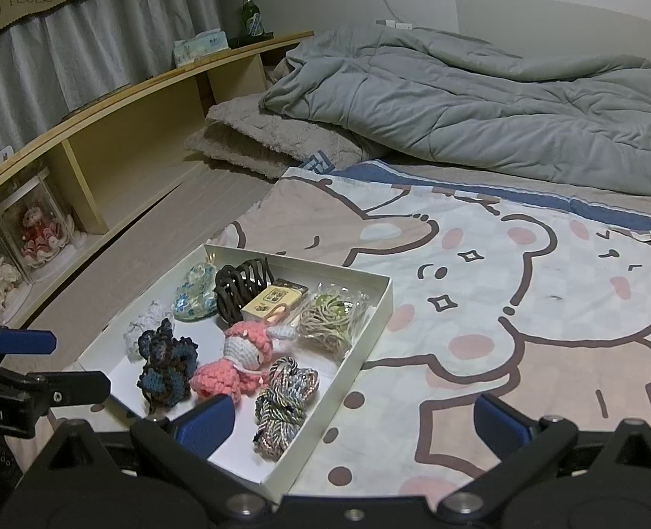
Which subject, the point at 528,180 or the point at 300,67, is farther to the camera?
the point at 300,67

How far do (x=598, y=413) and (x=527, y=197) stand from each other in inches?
16.76

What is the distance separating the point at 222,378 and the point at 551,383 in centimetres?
32.4

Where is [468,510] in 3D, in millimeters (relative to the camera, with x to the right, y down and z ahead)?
(23, 39, 47)

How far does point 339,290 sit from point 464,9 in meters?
1.108

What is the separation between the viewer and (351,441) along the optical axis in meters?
0.307

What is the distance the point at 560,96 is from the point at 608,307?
682mm

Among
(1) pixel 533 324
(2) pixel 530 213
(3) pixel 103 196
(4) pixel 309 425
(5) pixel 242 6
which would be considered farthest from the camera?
(5) pixel 242 6

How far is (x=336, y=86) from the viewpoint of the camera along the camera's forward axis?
2.547 ft

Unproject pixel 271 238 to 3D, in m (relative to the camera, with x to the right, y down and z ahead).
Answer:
(-0.092, -0.046, 0.630)

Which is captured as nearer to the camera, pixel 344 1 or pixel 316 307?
pixel 316 307

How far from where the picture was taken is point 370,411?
0.329 meters

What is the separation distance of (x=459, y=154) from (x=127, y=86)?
0.813 m

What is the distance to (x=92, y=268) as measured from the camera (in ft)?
2.295

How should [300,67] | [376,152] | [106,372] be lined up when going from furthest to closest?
[376,152] > [300,67] > [106,372]

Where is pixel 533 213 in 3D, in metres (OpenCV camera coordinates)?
(0.328, -0.089, 0.525)

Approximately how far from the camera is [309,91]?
78.0 cm

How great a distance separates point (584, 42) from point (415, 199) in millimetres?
871

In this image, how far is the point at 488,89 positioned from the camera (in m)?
0.784

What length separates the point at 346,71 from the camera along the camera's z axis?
797mm

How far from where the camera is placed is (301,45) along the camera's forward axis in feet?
3.057

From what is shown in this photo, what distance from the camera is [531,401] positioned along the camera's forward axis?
0.294m

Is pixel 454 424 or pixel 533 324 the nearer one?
pixel 454 424
